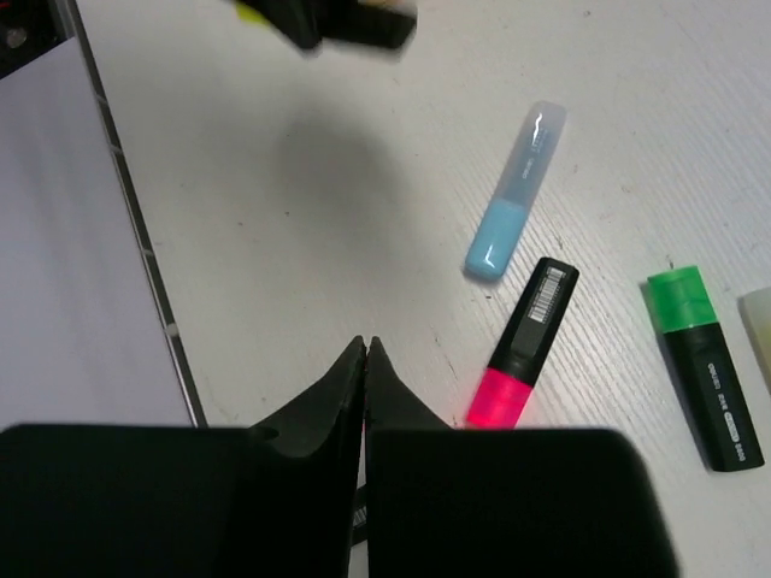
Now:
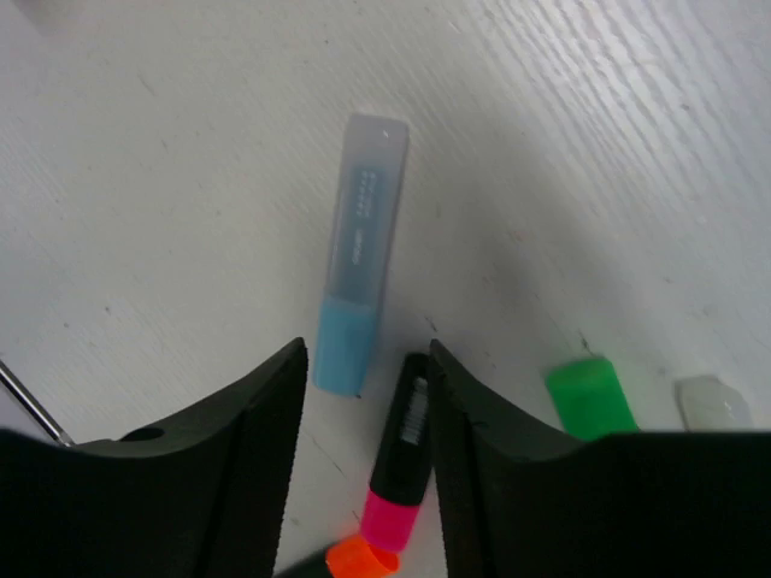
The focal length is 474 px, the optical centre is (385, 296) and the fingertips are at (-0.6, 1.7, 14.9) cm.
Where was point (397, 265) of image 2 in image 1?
[539, 200]
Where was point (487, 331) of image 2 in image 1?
[600, 250]
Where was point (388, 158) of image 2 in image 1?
[553, 125]
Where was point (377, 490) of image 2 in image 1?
[495, 365]
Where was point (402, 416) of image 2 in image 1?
[534, 298]
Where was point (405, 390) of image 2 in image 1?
[538, 280]
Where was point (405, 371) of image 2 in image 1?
[537, 269]
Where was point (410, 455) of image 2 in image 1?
[533, 332]
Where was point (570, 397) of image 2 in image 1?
[665, 294]
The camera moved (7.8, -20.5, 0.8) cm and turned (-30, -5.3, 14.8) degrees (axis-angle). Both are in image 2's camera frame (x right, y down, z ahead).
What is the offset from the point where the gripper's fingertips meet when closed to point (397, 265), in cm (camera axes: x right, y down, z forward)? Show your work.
In image 1: (539, 200)
Lens distortion: small
Without the rotation = (539, 200) rotated by (30, 5.3, -14.8) degrees = (571, -198)
Disparity in y = -198 - 265 = -463 px
Pixels from centre = -198 - 296 = -494 px
Depth = (focal length · move down - pixels from centre · move ahead) / disparity = (474 · (-20.5) - (-494) · 0.8) / (-463) = (-9717 - (-395.2)) / (-463) = -9321.8 / (-463) = 20.1 cm
Right of the camera = (x - centre x) · depth / focal length = (397 - 385) · 20.1 / 474 = 0.5 cm
Down from the camera = (y - centre y) · depth / focal length = (265 - 296) · 20.1 / 474 = -1.3 cm
Offset = (right, down, depth) - fingertips = (0.5, -1.3, 20.1) - (-0.6, 1.7, 14.9) = (1.1, -3.0, 5.2) cm
Between the fingers? no
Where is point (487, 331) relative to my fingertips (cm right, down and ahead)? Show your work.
In image 1: (600, 250)
Lens distortion: small
Without the rotation = (600, 250) rotated by (30, 5.3, -14.8) degrees = (660, -140)
Disparity in y = -140 - 331 = -471 px
Pixels from centre = -140 - 296 = -436 px
Depth = (focal length · move down - pixels from centre · move ahead) / disparity = (474 · (-20.5) - (-436) · 0.8) / (-471) = (-9717 - (-348.8)) / (-471) = -9368.2 / (-471) = 19.9 cm
Right of the camera = (x - centre x) · depth / focal length = (487 - 385) · 19.9 / 474 = 4.3 cm
Down from the camera = (y - centre y) · depth / focal length = (331 - 296) · 19.9 / 474 = 1.5 cm
Offset = (right, down, depth) - fingertips = (4.3, 1.5, 19.9) - (-0.6, 1.7, 14.9) = (4.9, -0.2, 5.0) cm
Between the fingers? no
